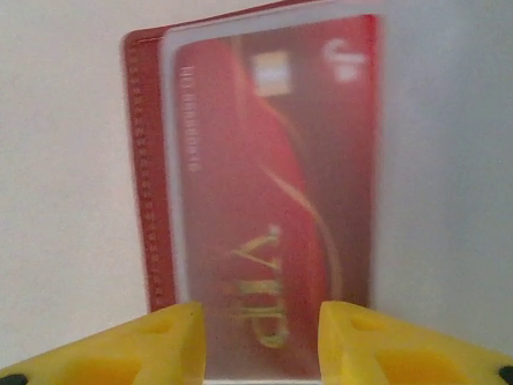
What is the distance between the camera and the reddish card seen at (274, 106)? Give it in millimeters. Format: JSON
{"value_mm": 112}
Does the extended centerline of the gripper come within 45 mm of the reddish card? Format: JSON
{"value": true}
